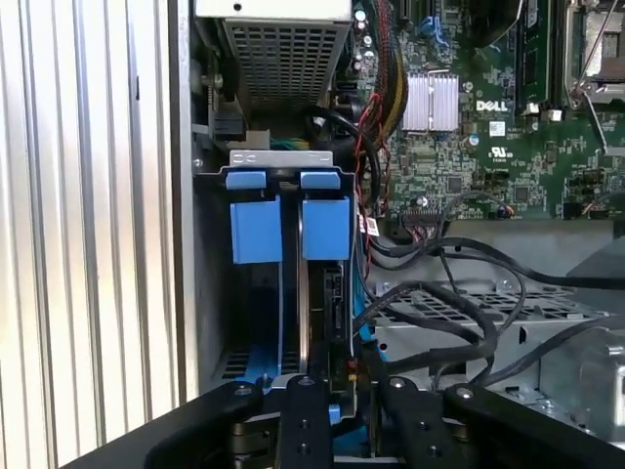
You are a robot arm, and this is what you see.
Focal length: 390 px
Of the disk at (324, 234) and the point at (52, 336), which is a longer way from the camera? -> The point at (52, 336) is deeper.
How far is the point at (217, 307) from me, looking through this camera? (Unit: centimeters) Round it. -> About 22 cm.
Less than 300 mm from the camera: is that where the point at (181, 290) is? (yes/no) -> Yes
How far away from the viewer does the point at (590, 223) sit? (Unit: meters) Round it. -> 0.34 m or so.
